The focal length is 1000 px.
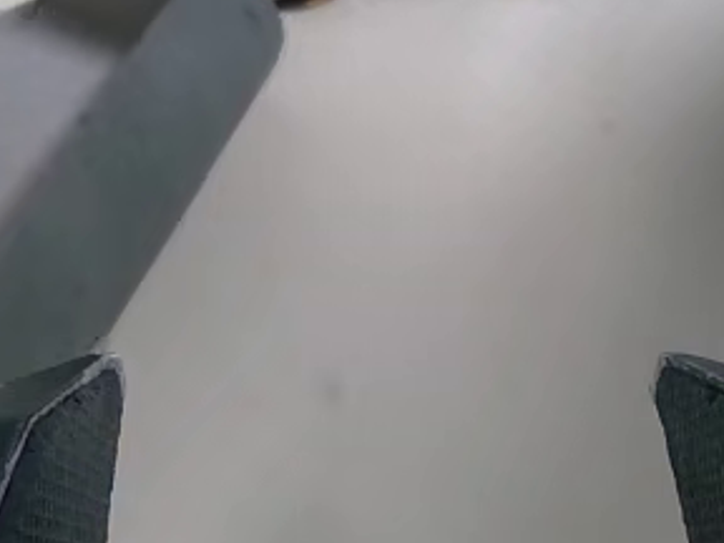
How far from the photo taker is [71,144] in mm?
165

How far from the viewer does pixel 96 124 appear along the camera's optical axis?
0.17 m

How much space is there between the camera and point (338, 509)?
0.15 meters

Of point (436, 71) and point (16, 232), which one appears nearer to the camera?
point (16, 232)

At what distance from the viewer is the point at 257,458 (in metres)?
0.16

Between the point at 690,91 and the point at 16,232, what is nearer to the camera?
the point at 16,232

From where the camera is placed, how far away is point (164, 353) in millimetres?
172

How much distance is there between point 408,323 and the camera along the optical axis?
0.18 metres

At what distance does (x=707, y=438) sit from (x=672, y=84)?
0.15m

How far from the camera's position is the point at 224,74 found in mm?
192

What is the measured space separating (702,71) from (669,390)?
14.7 cm

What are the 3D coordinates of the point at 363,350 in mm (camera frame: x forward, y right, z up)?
(175, 0, -14)

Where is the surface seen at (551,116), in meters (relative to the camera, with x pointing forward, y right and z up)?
(0.217, 0.040, 0.033)

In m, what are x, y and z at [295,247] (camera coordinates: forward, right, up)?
(0.189, -0.013, 0.004)

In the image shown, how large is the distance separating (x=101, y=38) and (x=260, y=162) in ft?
0.17

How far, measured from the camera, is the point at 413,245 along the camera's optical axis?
19.2 centimetres

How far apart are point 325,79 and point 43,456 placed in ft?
0.51

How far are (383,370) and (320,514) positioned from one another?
1.18 inches

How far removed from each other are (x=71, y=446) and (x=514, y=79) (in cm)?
16.1

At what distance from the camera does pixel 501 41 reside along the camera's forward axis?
0.762 feet
